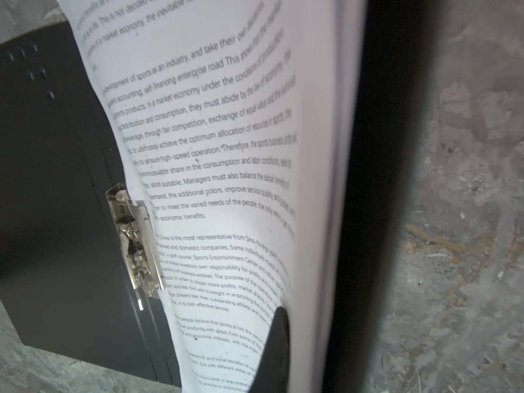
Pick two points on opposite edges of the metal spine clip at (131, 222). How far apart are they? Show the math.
Actual span ≈ 9.3 cm
Opposite edges: (121, 183), (152, 296)
Span in the image = √((152 − 121)² + (296 − 183)²) = 117 px
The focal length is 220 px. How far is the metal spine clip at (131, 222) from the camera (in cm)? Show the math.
Distance = focal length × actual span ÷ span in the image = 220 × 9.3 ÷ 117 = 17.5 cm
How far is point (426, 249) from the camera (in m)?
0.124
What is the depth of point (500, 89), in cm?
9.7
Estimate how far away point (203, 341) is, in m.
0.181
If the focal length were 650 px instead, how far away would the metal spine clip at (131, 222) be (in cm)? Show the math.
Distance = focal length × actual span ÷ span in the image = 650 × 9.3 ÷ 117 = 51.7 cm
